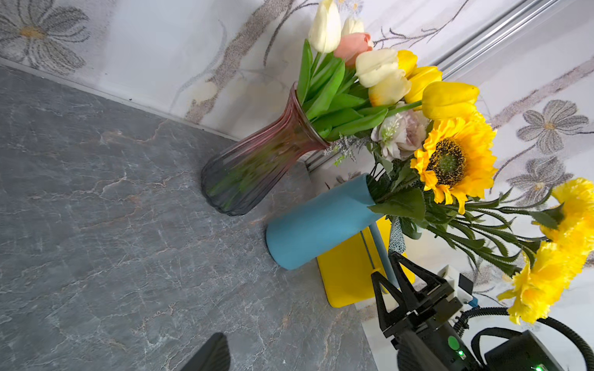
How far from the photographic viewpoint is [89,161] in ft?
1.035

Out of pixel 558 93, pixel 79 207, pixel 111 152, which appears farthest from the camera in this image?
pixel 558 93

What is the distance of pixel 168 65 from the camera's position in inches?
15.69

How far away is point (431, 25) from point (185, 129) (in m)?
0.506

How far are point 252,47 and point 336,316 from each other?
1.649 feet

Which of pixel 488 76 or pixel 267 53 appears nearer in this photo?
pixel 267 53

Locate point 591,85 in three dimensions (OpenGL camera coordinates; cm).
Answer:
(54.6, 17.3, -46.0)

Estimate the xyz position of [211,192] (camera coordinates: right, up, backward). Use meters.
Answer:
(-0.130, -0.010, -0.406)

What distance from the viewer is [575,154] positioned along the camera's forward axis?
0.463 m

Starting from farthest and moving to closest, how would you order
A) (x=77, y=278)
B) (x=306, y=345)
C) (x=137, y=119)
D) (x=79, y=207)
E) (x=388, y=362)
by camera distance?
(x=388, y=362)
(x=306, y=345)
(x=137, y=119)
(x=79, y=207)
(x=77, y=278)

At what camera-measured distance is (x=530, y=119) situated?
0.509 meters

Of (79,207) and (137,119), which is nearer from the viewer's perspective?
(79,207)

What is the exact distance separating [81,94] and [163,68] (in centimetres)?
10.6

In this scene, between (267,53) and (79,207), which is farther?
(267,53)

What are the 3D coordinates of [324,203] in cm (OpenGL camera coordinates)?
(4.7, -2.8, -41.6)

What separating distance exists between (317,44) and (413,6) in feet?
1.049

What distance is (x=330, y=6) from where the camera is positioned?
0.248 metres

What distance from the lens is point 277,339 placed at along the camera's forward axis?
396mm

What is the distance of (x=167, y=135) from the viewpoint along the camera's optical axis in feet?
1.369

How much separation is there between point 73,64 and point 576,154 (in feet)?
2.691

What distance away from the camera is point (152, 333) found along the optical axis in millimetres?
278

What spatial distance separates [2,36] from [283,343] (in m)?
0.491

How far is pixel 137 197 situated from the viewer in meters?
0.337
